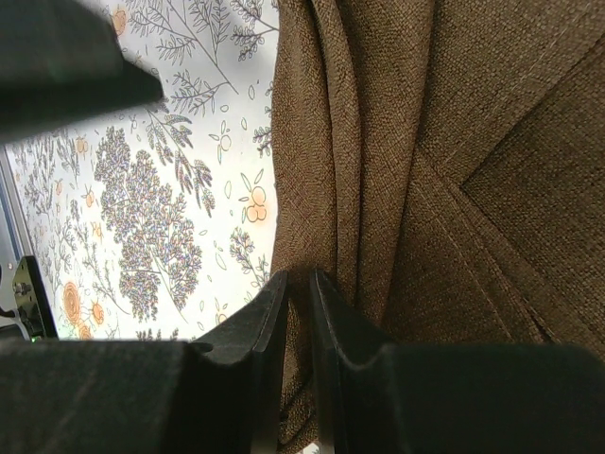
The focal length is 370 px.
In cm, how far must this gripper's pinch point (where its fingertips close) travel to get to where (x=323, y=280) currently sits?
2.1

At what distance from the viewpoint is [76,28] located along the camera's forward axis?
87 millimetres

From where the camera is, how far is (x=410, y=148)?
12.2 centimetres

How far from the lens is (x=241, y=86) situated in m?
0.18

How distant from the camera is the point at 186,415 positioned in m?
0.04

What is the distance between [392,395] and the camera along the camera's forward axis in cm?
3.3

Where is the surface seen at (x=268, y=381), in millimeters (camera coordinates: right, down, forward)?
(-7, 31, 76)

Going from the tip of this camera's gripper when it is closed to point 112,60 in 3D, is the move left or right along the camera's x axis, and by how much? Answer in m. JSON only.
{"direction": "left", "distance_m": 0.046}

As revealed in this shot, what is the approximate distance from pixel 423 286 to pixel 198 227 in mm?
133

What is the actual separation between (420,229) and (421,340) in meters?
0.04

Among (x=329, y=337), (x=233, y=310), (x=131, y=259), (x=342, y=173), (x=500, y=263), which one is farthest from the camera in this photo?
(x=131, y=259)

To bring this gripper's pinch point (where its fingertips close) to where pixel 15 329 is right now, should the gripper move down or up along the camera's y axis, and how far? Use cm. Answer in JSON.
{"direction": "down", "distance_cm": 8.2}

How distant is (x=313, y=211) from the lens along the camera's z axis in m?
0.14

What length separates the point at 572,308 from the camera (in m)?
0.10

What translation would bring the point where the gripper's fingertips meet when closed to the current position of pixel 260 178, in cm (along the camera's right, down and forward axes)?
(-1.9, -4.4, 2.9)

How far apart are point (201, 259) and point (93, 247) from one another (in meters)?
0.15

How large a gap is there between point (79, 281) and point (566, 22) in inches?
14.23

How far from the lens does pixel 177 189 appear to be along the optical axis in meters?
0.22

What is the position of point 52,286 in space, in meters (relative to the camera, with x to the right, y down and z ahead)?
(-0.250, 0.055, 0.367)

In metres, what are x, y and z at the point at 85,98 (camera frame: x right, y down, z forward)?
(-0.082, -0.050, 0.138)

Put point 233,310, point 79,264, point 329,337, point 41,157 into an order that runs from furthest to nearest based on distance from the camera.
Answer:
1. point 41,157
2. point 79,264
3. point 233,310
4. point 329,337

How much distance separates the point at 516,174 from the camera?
10.8 cm

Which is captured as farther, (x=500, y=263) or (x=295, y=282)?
(x=295, y=282)

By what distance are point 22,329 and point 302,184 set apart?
1.262 ft

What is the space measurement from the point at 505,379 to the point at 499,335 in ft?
0.29

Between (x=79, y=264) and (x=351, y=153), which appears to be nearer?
(x=351, y=153)
